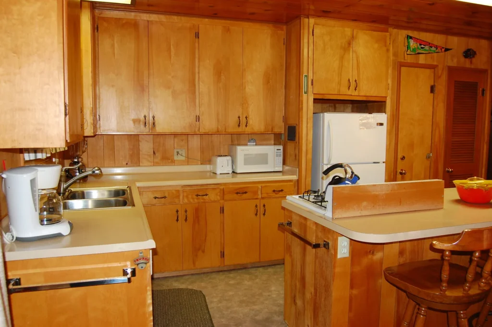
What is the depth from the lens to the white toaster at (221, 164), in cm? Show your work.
Edge pixels: (211, 164), (232, 164)
Actual span parallel to the image plane: about 21.6 cm
Apparent span = 232 - 211 = 21 px
Focal length: about 370 px
Depth = focal length * actual span / apparent span = 370 * 21.6 / 21 = 380.6 cm
